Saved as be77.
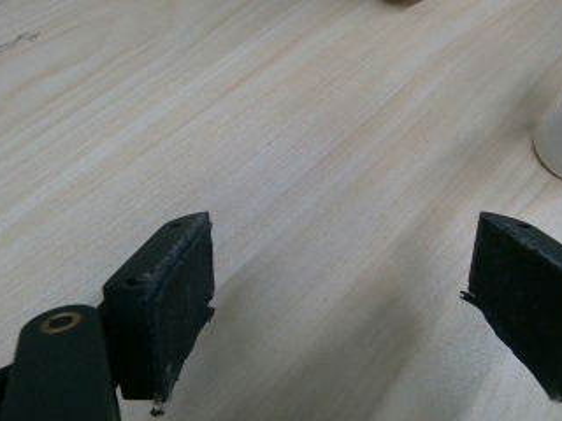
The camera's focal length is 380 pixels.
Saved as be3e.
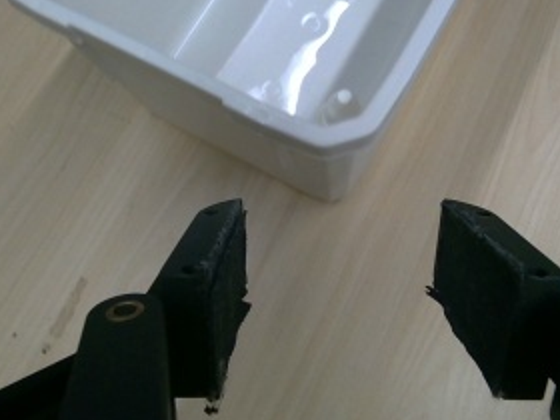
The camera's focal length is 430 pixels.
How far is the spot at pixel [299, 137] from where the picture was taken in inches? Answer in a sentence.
Its depth is about 6 inches.
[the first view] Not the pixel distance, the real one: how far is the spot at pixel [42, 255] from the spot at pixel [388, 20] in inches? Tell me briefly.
approx 6 inches
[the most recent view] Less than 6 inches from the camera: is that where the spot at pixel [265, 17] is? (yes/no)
no
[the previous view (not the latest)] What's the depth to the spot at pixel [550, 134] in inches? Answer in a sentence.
The spot at pixel [550, 134] sits about 5 inches away.
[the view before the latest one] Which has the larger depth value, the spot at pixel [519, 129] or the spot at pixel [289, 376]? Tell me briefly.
The spot at pixel [519, 129].
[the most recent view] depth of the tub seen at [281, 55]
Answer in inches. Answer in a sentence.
Its depth is about 12 inches.
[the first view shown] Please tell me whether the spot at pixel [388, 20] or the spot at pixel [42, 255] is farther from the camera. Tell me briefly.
The spot at pixel [388, 20], by depth.
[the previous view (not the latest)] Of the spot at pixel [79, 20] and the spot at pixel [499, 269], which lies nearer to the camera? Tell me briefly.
Going with the spot at pixel [499, 269].
